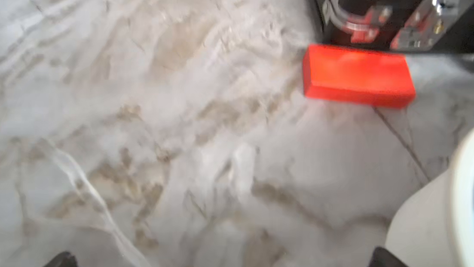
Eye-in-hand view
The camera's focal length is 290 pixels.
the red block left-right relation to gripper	Right
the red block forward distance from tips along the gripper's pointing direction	9 cm
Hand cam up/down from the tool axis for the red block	Up
